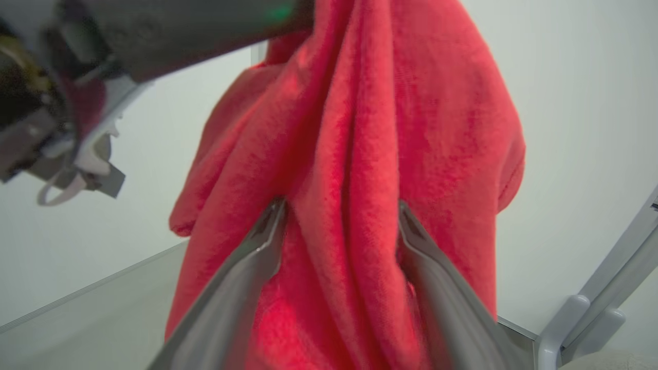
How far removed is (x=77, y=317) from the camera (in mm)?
582

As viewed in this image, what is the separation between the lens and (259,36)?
0.072 meters

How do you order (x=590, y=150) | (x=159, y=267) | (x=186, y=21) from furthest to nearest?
(x=159, y=267) → (x=590, y=150) → (x=186, y=21)

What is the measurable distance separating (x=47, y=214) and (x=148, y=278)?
33.1cm

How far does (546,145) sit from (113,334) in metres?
1.039

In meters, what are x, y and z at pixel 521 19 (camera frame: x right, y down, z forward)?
(0.365, -0.314, 0.457)

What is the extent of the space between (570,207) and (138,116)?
934mm

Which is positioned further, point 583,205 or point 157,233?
point 157,233

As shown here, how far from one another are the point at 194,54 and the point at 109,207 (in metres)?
0.669

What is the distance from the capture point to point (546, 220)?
53.1 cm

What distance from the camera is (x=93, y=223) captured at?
0.538 m

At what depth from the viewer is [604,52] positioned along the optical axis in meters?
0.409

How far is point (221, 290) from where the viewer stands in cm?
6.7

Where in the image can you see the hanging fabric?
[359, 128]

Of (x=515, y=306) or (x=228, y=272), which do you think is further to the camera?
(x=515, y=306)

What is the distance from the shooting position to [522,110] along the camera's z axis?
0.501m

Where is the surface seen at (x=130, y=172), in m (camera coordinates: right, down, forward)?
(-0.449, -0.028, 0.562)

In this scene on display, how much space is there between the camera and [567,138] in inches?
18.63
